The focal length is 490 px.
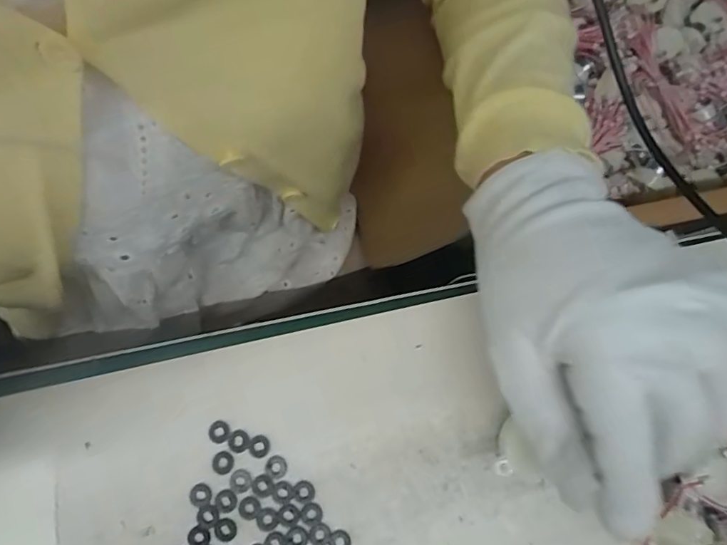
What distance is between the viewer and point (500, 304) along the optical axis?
0.706 feet

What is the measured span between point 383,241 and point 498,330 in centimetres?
21.4

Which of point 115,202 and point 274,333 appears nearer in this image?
point 115,202

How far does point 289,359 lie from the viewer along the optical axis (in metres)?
0.258

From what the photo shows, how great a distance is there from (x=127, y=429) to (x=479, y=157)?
223 mm

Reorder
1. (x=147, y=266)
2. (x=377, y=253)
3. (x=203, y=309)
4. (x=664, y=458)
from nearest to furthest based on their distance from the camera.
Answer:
1. (x=664, y=458)
2. (x=147, y=266)
3. (x=203, y=309)
4. (x=377, y=253)

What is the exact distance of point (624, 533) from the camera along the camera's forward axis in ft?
0.629

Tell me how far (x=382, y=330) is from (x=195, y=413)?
10.3 centimetres

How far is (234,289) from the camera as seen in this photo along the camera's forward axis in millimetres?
370

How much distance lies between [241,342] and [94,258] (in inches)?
3.50

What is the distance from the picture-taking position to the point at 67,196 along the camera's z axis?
21.1 cm

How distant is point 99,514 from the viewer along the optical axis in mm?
240

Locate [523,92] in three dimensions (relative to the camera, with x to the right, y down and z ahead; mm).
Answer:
(80, -90, 245)

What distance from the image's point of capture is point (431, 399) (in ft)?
0.808

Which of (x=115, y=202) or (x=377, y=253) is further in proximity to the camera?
(x=377, y=253)

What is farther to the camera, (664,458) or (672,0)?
(672,0)

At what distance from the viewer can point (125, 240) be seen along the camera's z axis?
0.830ft

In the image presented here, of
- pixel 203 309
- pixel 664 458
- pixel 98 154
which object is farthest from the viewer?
pixel 203 309

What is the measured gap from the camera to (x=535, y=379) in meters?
0.199

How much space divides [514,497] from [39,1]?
0.914ft

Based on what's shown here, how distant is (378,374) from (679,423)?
0.425 ft

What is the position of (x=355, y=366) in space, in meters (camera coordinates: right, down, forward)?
(-0.004, 0.048, 0.255)

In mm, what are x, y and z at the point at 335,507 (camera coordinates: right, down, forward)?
(-14, 114, 241)
